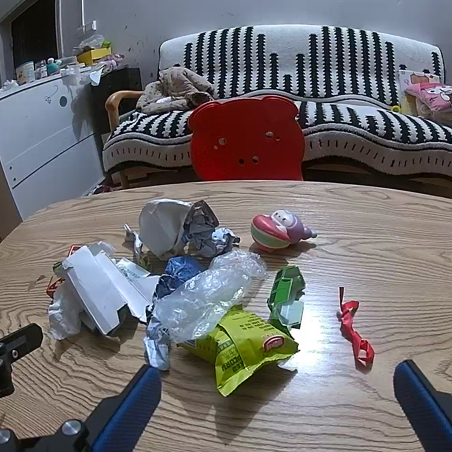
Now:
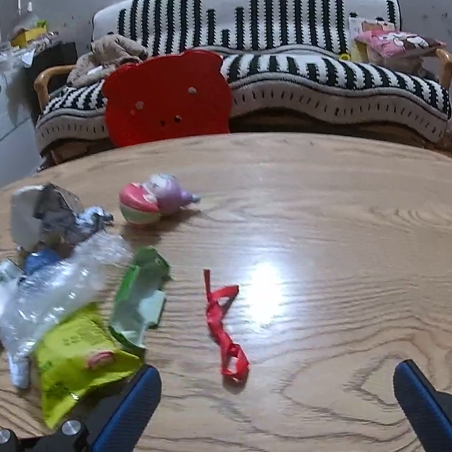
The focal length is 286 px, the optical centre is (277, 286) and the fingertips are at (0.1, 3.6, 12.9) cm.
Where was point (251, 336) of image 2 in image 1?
[371, 336]
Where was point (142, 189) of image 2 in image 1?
[271, 220]
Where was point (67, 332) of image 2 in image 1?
[240, 320]
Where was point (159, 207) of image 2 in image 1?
[289, 236]
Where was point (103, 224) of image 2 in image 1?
[232, 244]
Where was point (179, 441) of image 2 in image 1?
[325, 407]
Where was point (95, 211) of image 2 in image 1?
[227, 232]
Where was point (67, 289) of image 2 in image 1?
[231, 289]
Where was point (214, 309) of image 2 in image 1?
[346, 315]
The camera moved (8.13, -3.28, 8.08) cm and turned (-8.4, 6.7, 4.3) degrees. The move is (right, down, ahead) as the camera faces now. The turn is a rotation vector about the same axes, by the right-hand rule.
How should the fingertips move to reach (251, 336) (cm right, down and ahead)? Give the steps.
Same point in image 1: (371, 336)
Lens distortion: too large to triangulate
Depth by eye: about 20.2 cm
Right of the camera = (x - centre x) * depth / focal length = (251 - 277) * 20.2 / 286 = -1.8 cm
Down from the camera = (y - centre y) * depth / focal length = (336 - 286) * 20.2 / 286 = 3.5 cm
Offset = (right, down, depth) - fingertips = (-1.8, 3.5, 20.2) - (0.1, 3.6, 12.9) = (-1.9, -0.1, 7.3) cm
Would the fingertips close on that exact spot? no
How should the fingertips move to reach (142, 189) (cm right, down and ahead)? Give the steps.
Same point in image 1: (271, 220)
Lens distortion: too large to triangulate
Depth by eye: about 25.0 cm
Right of the camera: about -13.5 cm
Down from the camera: about -9.6 cm
Offset = (right, down, depth) - fingertips = (-13.5, -9.6, 25.0) - (0.1, 3.6, 12.9) = (-13.6, -13.2, 12.1) cm
Would the fingertips close on that exact spot? no
